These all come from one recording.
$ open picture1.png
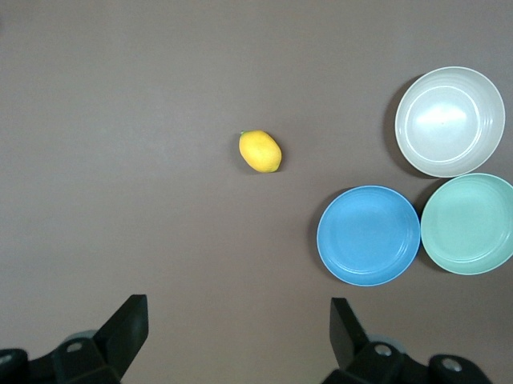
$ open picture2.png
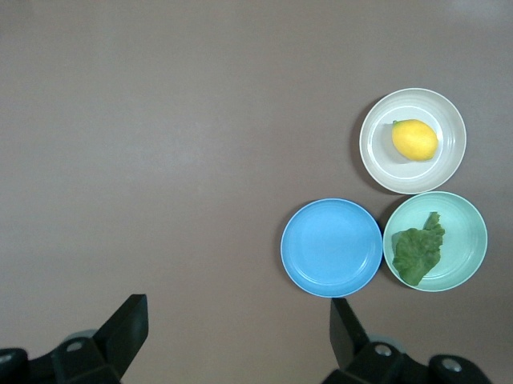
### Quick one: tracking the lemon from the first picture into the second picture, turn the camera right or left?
Right

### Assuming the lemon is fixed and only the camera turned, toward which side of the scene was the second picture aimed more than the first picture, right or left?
Left

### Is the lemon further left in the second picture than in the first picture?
No

